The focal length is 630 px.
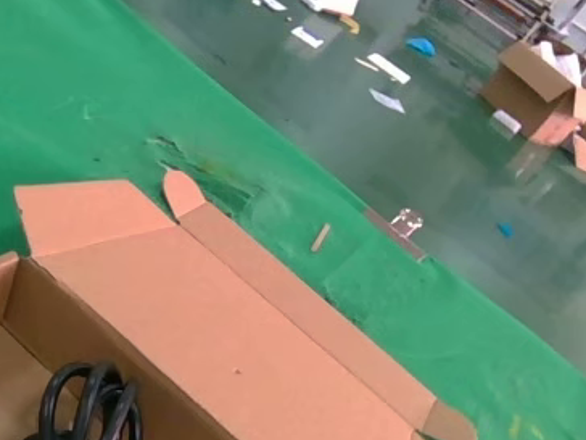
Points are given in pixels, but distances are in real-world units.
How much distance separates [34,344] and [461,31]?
5953 mm

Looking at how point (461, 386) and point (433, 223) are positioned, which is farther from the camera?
point (433, 223)

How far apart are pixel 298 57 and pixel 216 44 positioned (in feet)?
1.835

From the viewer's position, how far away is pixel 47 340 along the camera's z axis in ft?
1.064

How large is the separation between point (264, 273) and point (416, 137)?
9.884ft

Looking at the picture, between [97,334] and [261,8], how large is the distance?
11.812 ft

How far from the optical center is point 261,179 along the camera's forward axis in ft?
1.956

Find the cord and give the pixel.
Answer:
(82,429)

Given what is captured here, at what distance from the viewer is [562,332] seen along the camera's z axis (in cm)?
264.5

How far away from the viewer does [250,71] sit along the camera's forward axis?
294.1cm

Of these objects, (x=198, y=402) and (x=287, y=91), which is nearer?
(x=198, y=402)

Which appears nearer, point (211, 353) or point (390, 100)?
point (211, 353)

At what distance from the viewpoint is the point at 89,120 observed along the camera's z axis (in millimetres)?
527

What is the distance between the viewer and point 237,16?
337.2cm

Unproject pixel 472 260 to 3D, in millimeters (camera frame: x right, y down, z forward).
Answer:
(738, 170, 2686)

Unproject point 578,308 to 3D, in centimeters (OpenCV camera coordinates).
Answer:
(126.0, 39.6, 289.3)

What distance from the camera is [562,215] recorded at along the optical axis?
365.1 centimetres

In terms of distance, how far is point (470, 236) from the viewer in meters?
2.850
